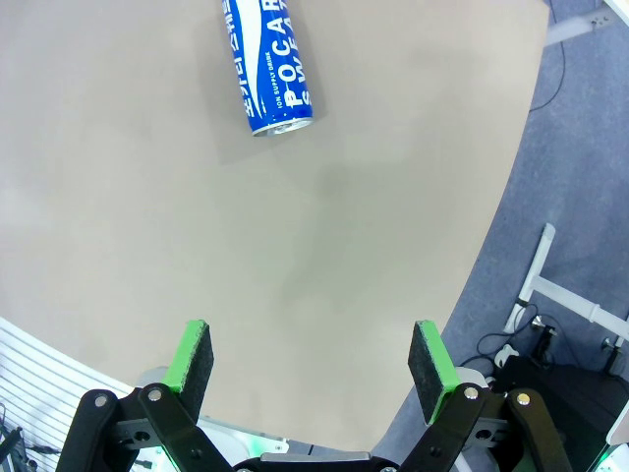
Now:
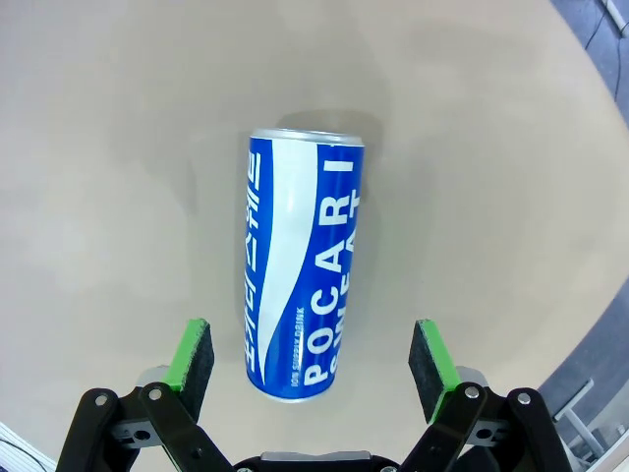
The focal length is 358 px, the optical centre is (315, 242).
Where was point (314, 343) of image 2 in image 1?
[283, 74]
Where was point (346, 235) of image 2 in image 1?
[282, 16]
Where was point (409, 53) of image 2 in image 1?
out of view
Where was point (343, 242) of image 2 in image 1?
[281, 19]
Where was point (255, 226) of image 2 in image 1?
[233, 28]
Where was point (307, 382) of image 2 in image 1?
[287, 103]
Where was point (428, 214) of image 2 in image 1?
[343, 26]
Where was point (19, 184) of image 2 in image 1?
[81, 91]
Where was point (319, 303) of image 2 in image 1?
[278, 48]
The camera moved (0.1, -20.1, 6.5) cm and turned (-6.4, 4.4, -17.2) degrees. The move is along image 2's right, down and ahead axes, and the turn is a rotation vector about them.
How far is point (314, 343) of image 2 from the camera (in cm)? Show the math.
In image 1: (283, 74)
Lens distortion: too large to triangulate
Depth ≈ 16.2 cm
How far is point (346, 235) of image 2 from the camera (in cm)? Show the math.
In image 1: (282, 16)
Lens distortion: too large to triangulate
Depth ≈ 15.3 cm
